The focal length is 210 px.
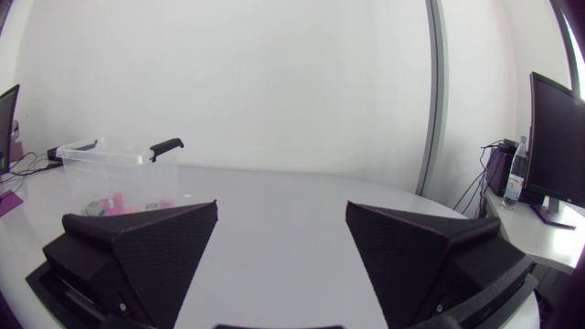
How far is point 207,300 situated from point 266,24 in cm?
84.8

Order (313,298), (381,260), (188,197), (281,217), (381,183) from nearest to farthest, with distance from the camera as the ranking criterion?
(381,260)
(313,298)
(281,217)
(188,197)
(381,183)

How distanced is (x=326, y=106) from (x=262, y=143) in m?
0.285

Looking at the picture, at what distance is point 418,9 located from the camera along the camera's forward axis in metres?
0.678

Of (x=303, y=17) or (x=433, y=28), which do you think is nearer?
(x=433, y=28)

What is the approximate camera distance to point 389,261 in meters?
0.061

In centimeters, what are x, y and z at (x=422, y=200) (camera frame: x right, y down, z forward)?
(46.0, 15.5, 56.9)

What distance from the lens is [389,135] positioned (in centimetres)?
81.6

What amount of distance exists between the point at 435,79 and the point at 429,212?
0.442 m

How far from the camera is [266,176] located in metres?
0.751

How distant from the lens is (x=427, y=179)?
1.997 feet

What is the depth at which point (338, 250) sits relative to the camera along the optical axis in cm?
35.4

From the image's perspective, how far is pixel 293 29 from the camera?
702mm

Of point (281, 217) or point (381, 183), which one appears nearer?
point (281, 217)

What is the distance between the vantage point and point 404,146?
0.830m

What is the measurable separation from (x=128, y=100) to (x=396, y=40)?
4.009 feet

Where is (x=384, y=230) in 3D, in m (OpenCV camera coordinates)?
(0.037, 0.029, 0.067)

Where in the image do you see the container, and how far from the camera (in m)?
(119, 157), 0.256 m
